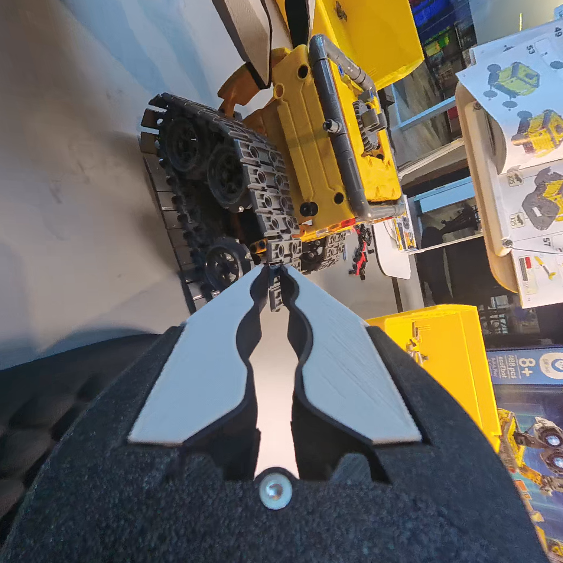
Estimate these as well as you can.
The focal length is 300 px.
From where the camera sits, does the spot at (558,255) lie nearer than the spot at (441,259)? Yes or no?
yes
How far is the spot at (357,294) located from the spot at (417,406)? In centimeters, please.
Approximately 33.8 cm.
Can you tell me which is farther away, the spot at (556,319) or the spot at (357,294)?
the spot at (556,319)
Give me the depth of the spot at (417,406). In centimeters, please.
That's 6.9 cm.
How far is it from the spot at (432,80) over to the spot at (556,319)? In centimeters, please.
Around 532.3 cm, point to point.
